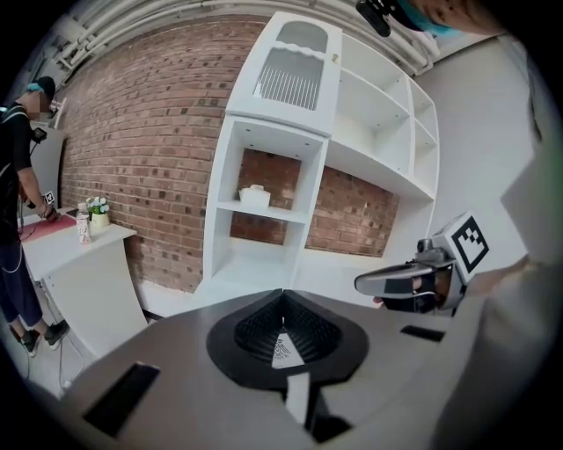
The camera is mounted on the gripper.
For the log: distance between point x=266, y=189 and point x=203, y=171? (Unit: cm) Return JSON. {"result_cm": 33.1}
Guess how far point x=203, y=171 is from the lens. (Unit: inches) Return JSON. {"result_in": 22.9}
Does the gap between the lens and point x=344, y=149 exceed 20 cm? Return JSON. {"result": true}
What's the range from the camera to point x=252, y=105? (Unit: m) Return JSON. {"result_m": 0.278}
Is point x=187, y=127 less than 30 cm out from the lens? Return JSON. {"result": false}
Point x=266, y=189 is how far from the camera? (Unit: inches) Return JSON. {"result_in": 25.6}
